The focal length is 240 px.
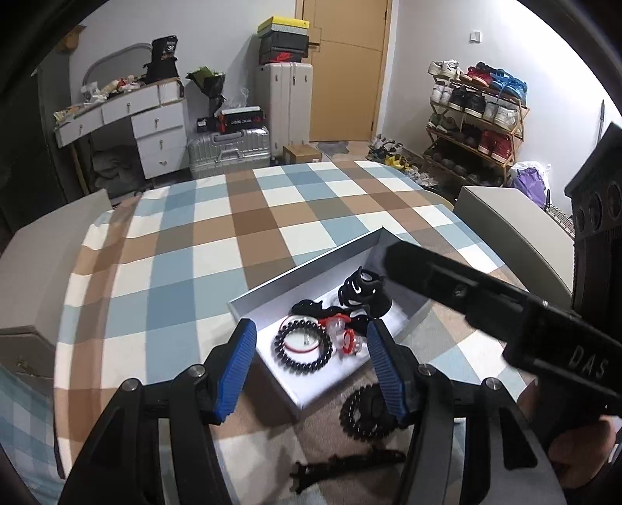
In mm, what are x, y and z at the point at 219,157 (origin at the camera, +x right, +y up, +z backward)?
(-506, 595, -1157)

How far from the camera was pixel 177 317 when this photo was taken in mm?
226

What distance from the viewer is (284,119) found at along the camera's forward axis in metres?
1.315

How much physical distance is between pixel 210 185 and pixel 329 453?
0.483 m

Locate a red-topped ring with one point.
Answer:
(349, 339)

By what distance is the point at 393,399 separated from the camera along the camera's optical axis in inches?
2.85

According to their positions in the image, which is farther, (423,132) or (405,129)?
(405,129)

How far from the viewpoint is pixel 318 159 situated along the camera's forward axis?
1.337 meters

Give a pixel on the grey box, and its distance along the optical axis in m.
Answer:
(272, 289), 0.198 m

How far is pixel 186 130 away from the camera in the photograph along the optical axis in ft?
3.868

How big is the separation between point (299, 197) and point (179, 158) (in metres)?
1.314

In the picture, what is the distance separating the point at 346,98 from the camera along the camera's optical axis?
5.880 ft

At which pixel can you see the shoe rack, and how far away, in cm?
(474, 121), 104.3 cm

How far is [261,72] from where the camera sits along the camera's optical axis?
1.200m

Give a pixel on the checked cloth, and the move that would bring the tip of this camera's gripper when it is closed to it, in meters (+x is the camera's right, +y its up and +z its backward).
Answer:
(187, 249), offset (-0.173, 0.058, -0.171)

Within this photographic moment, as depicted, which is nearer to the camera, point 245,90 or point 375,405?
point 375,405

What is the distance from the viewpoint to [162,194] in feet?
1.354

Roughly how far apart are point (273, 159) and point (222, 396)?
5.319 feet

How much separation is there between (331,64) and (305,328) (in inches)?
86.60

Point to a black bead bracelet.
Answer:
[304,350]

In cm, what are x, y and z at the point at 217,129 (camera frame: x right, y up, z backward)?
(-53.4, 76.8, -112.1)

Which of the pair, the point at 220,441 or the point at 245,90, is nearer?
the point at 220,441
